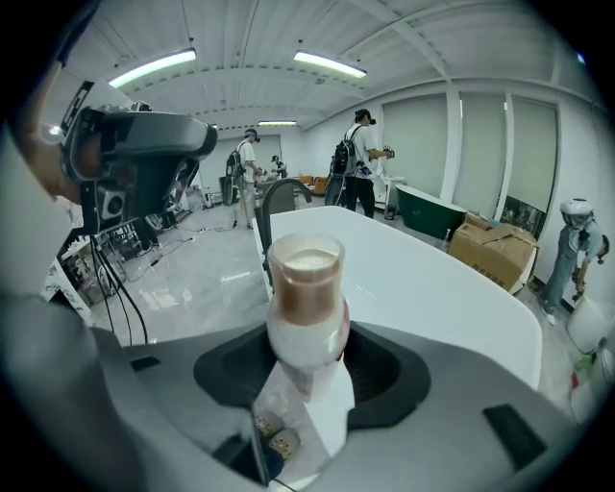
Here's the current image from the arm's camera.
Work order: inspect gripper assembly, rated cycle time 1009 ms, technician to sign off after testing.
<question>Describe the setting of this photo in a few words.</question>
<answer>A large indoor workspace</answer>
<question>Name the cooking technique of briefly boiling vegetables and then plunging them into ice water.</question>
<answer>Blanching</answer>
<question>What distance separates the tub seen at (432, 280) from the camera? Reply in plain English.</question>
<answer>The camera is 53.9 cm from the tub seen at (432, 280).</answer>
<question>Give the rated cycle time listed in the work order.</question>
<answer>The rated cycle time is 1009 ms.</answer>
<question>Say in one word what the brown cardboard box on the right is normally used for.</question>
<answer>Storage</answer>
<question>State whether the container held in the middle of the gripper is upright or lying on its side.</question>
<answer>The container is upright.</answer>
